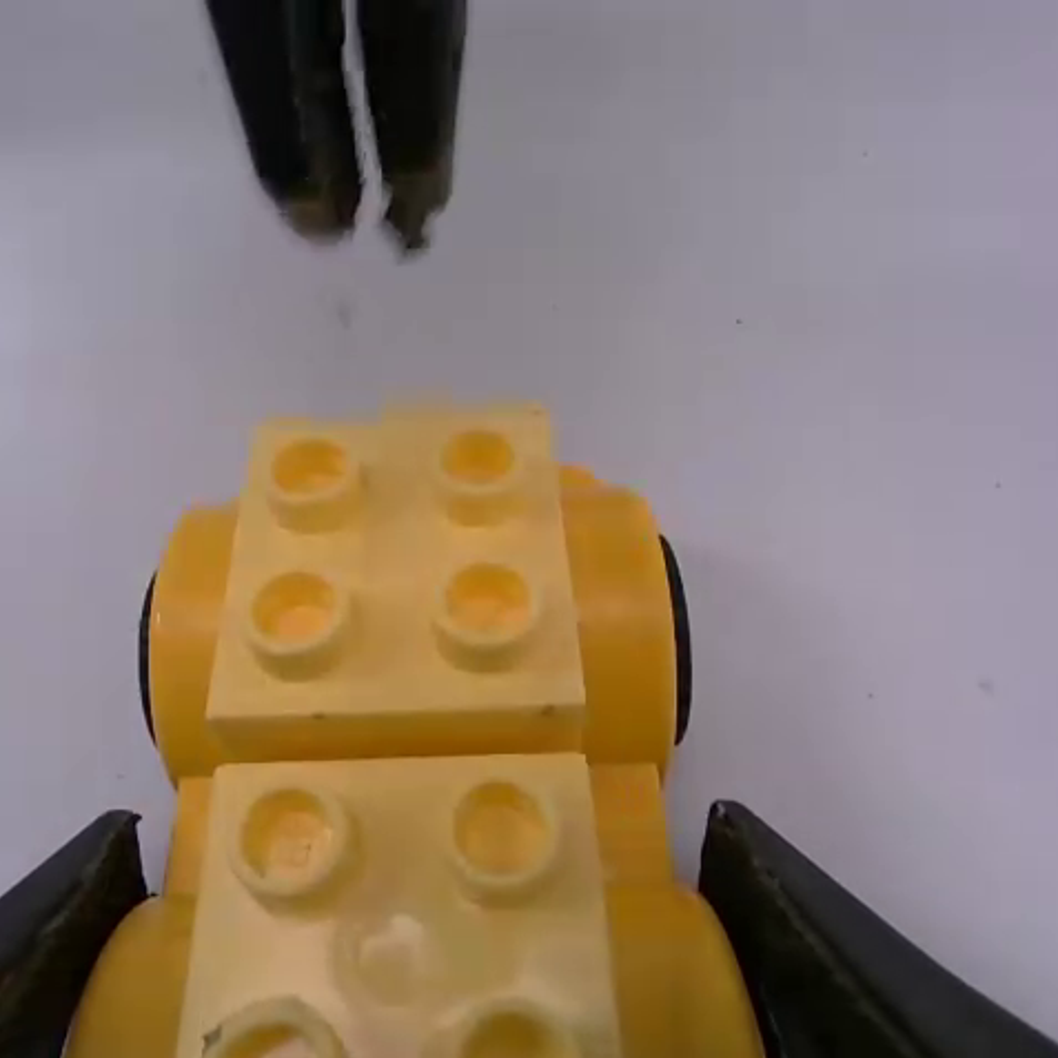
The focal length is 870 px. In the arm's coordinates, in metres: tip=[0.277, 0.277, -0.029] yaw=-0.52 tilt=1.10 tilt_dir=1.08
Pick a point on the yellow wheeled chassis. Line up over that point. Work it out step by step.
Yellow wheeled chassis: at (400, 644)
Going straight down, the gripper lands at: (426, 861)
Error right in the image: about 0.000 m
Error up in the image: about 0.008 m
Image right, in the arm's axes = (cos(yaw), sin(yaw)) = (cos(-0.52), sin(-0.52)) = (0.868, -0.497)
Image up, in the arm's axes = (-sin(yaw), cos(yaw)) = (0.497, 0.868)
Move = error right * image right + error up * image up = 0.000 * (0.868, -0.497) + 0.008 * (0.497, 0.868) = (0.004, 0.007) m
New position = tip + move = (0.277, 0.277) + (0.004, 0.007) = (0.281, 0.284) m
Distance to move = sqrt(0.004^2 + 0.007^2) = 0.008 m
Lined up before the move (within 0.02 m)? 0.008 < 0.02, so yes
